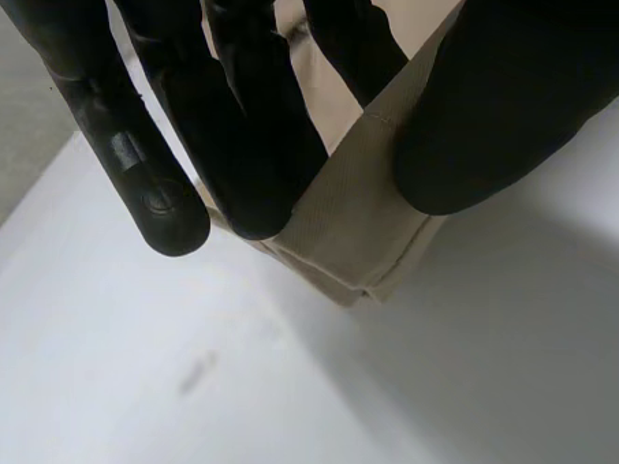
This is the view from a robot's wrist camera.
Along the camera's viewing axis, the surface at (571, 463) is 14 centimetres out.
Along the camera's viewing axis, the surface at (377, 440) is 18 centimetres out.
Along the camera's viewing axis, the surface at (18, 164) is 72 centimetres out.
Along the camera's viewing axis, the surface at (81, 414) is 33 centimetres out.
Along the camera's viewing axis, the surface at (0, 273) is 62 centimetres out.
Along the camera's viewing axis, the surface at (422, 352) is 19 centimetres out.
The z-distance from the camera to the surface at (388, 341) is 20 centimetres.
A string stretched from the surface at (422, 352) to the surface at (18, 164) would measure 70 centimetres.
